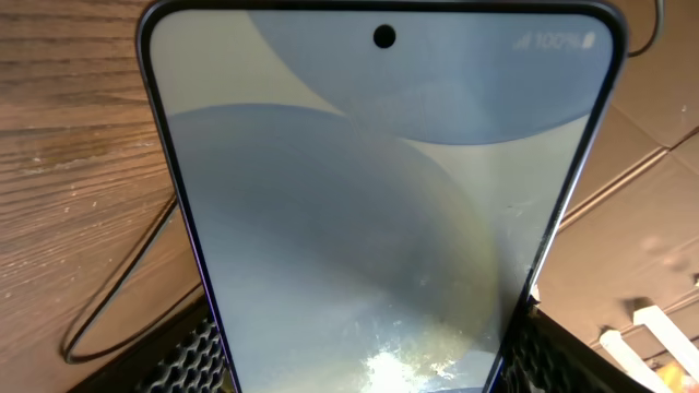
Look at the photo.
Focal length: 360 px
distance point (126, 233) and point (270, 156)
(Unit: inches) 7.6 in
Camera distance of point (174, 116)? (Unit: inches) 2.4 in
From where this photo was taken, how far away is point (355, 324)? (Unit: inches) 3.4 in
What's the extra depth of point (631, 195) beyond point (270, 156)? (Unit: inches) 29.0 in
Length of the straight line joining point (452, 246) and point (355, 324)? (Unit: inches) 1.2 in
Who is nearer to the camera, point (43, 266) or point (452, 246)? Point (452, 246)
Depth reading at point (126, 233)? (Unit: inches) 8.4 in
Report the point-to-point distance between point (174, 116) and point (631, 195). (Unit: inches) 39.4 in
